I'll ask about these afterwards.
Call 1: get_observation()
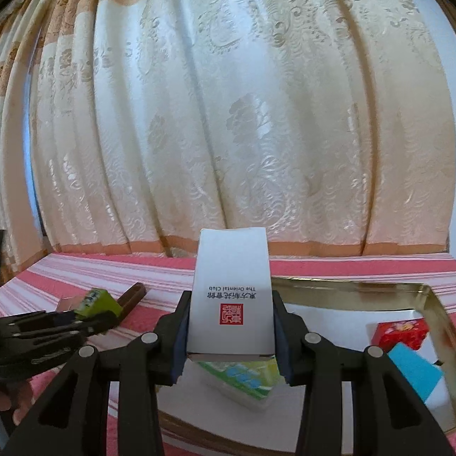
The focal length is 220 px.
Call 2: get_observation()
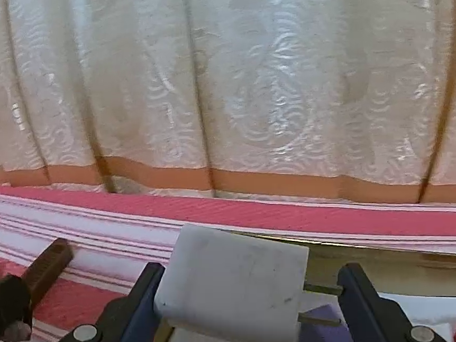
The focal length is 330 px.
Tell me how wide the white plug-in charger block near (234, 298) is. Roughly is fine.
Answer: Approximately 0.05 m.
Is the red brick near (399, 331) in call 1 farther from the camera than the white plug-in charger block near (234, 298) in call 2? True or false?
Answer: True.
